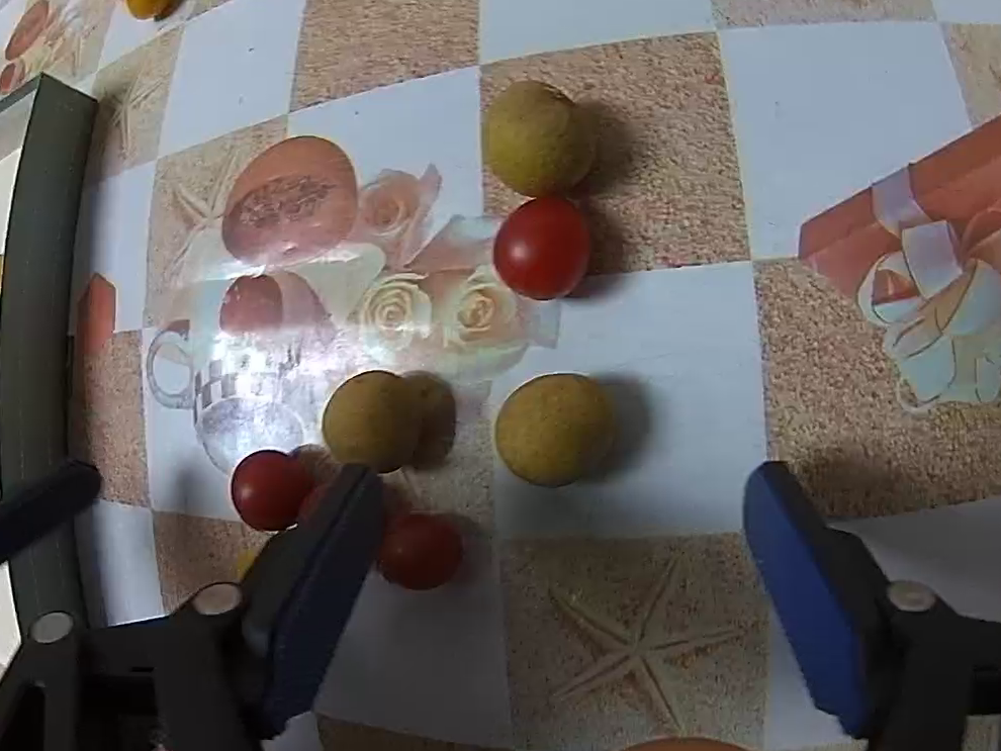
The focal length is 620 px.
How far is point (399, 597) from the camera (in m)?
0.15
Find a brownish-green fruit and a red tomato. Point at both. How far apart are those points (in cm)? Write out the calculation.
Brownish-green fruit: pixel (557, 425), depth ~ 12.4 cm
Red tomato: pixel (540, 247), depth ~ 13.4 cm
Difference in the image plane ~ 3.7 cm
Depth difference = 13.4 - 12.4 = 1.0 cm
Straight-line distance = sqrt(difference in the image plane**2 + depth difference**2) = sqrt(3.7**2 + 1.0**2) = 3.8 cm
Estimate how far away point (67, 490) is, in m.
0.14
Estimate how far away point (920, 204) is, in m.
0.13
